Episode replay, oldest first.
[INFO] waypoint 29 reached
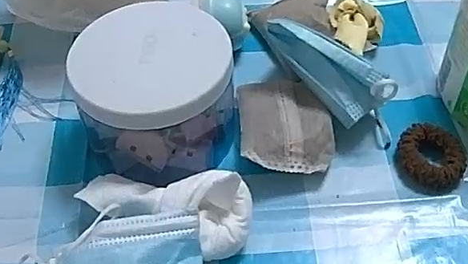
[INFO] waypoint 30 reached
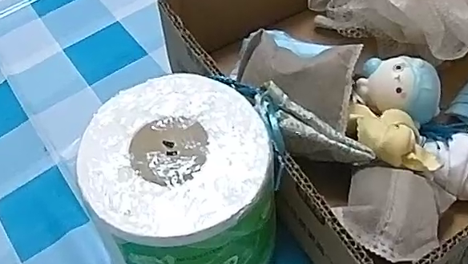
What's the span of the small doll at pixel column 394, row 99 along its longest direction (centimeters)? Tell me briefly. Along its longest axis, the small doll at pixel column 394, row 99 measures 5.6 cm.
